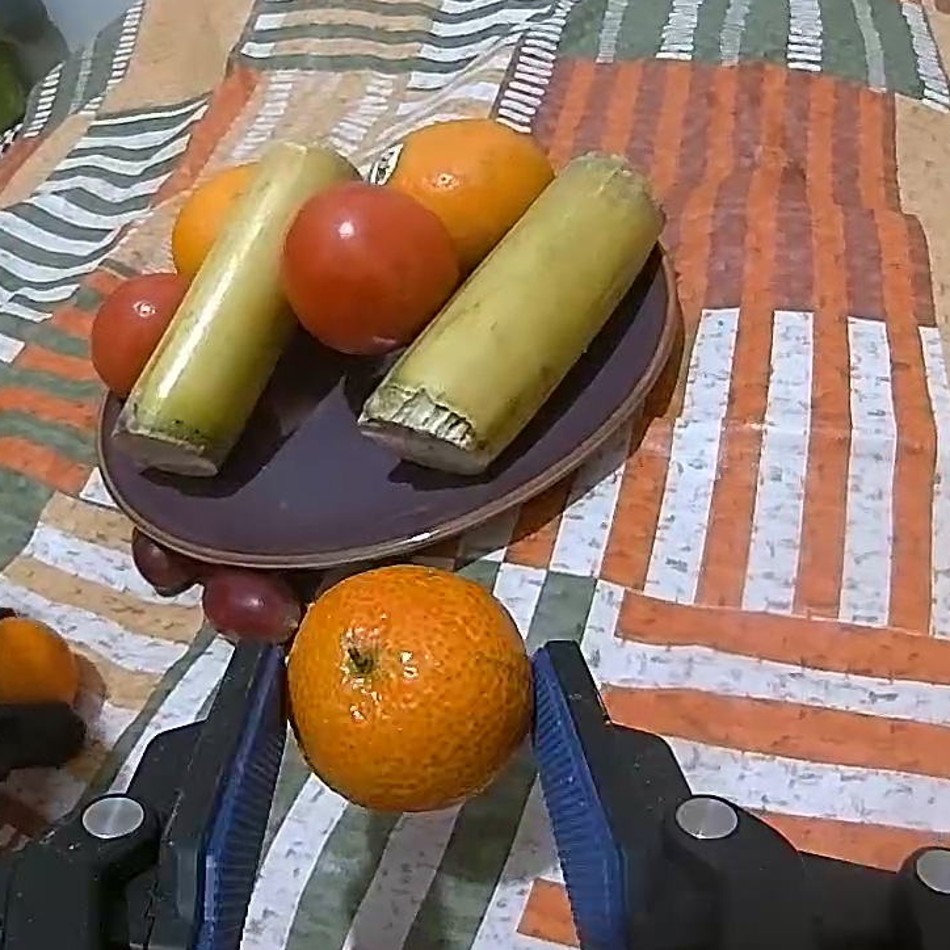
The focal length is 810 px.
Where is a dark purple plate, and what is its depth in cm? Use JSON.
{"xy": [303, 496], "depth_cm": 23.3}
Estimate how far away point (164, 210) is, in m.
0.362
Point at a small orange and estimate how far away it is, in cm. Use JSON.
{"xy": [406, 668], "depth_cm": 10.4}
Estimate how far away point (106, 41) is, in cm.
52.5
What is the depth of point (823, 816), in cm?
13.6
